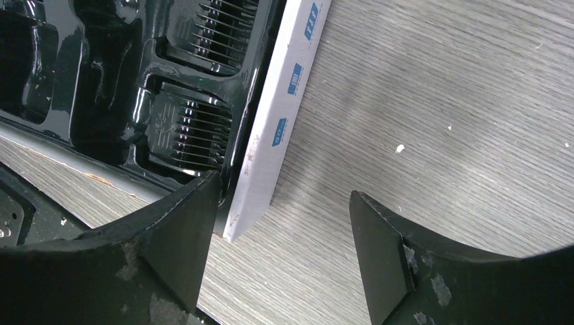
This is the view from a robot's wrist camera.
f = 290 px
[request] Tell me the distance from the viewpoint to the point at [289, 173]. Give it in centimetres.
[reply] roughly 19.8 centimeters
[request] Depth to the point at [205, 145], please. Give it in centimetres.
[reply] roughly 16.0 centimeters
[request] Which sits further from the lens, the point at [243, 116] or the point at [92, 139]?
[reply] the point at [92, 139]
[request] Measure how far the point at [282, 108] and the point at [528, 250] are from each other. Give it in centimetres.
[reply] roughly 16.1 centimeters
